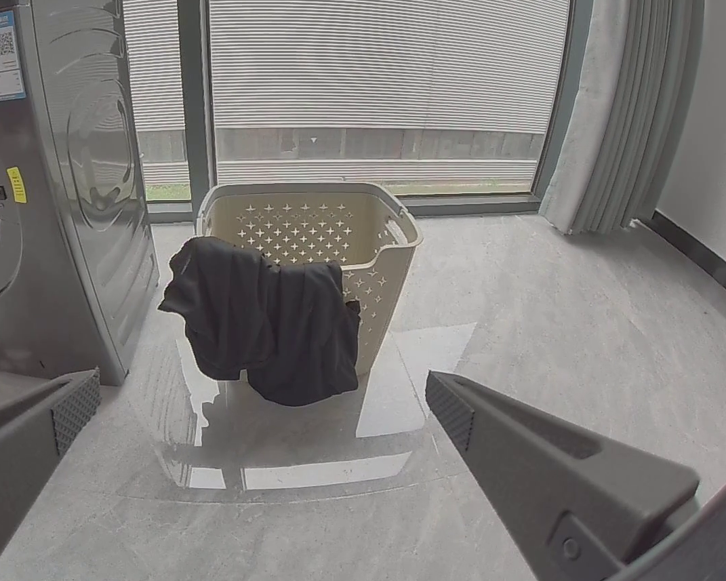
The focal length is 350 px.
The distance between the camera and the spot at pixel column 205, row 131 comes out to 901 mm.
The spot at pixel column 223, row 295 is at a depth of 499 mm.
The spot at pixel column 479, row 121 is at a depth of 1355 mm.
Measured point to point, the spot at pixel column 554, row 15 and the spot at pixel column 408, row 122 are 799 mm apart.
The distance between the lens and the spot at pixel column 64, row 66 is 292 mm.
